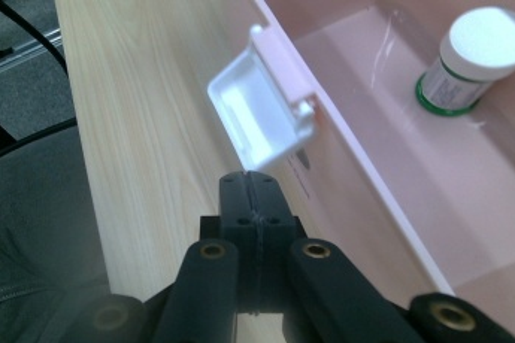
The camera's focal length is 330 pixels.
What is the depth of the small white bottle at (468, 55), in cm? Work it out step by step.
True size ~ 3.6 cm
Edges: (447, 34), (494, 81)
Size in the image = sqrt((494 - 447)**2 + (81 - 34)**2) = 66 px
Depth = focal length * true size / size in the image = 330 * 3.6 / 66 = 18.0 cm
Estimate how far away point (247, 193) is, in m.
0.099
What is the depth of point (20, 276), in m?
0.316
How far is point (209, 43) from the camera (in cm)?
28.1
